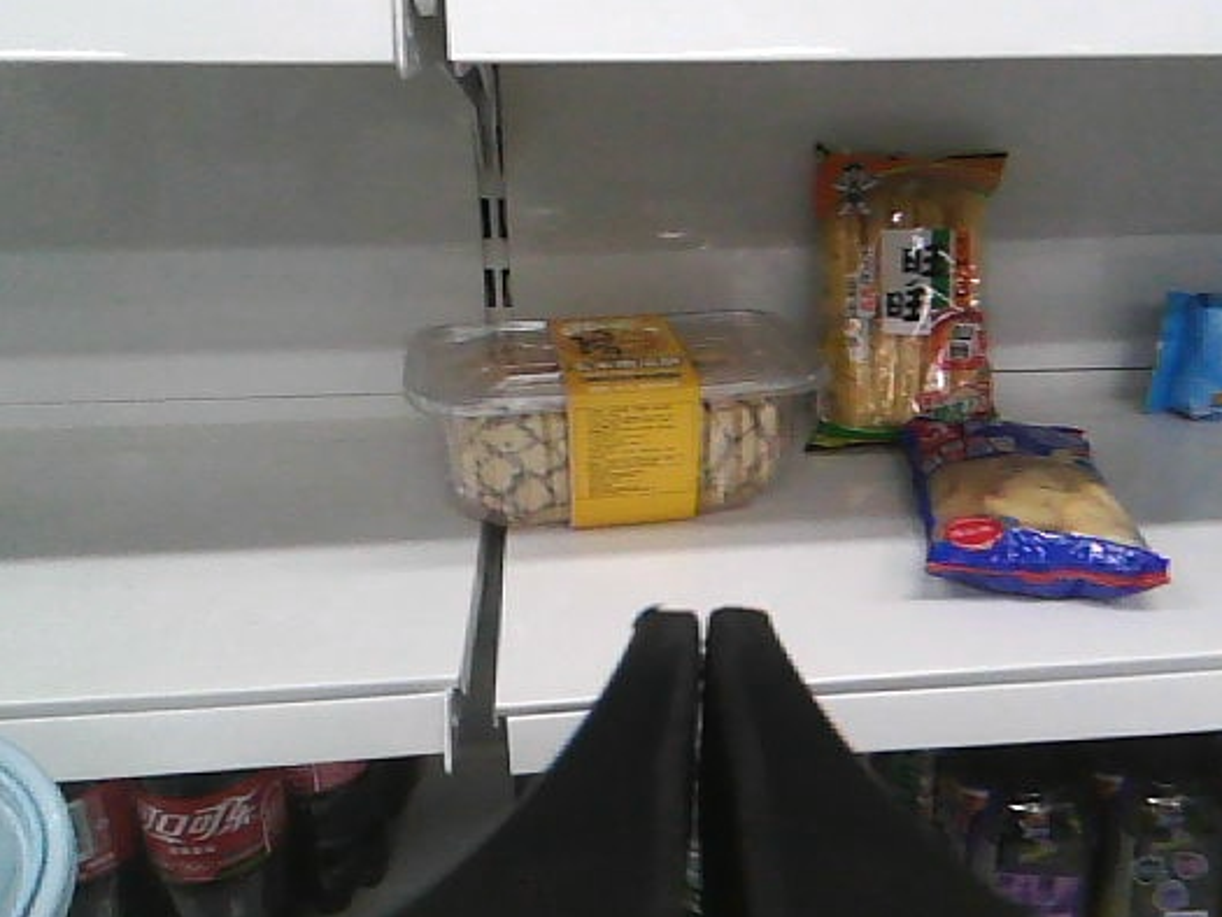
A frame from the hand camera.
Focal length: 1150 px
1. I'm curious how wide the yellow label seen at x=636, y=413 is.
7.2cm
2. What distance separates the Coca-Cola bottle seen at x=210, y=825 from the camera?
60.5cm
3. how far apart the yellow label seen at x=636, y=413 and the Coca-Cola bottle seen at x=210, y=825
30.9cm
